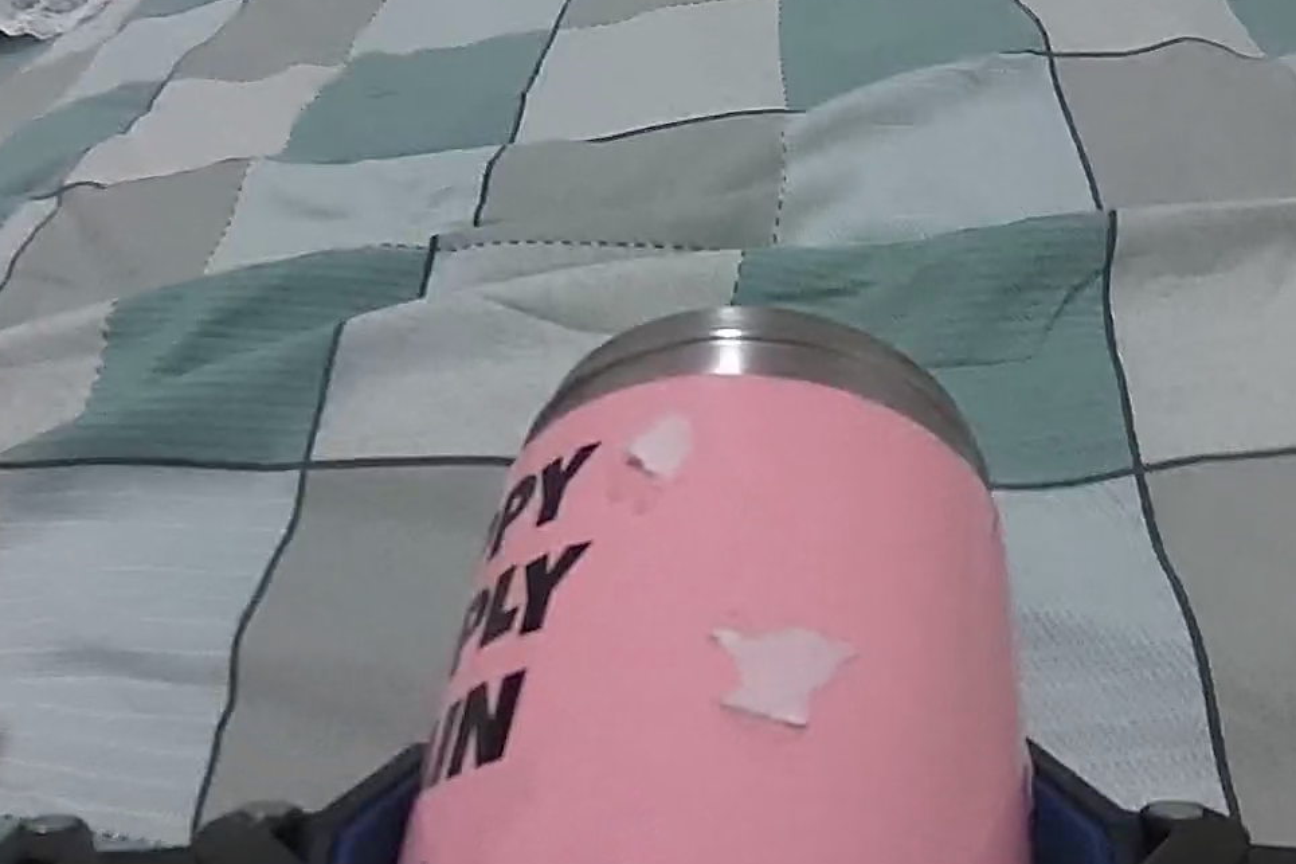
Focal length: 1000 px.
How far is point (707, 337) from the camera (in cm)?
12.5
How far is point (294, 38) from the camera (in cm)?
41.7
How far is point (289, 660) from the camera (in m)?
0.20
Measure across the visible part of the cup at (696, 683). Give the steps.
Actual size ≈ 6.3 cm
Edges: (449, 683), (1015, 683)
Apparent size = 1015 − 449 = 566 px
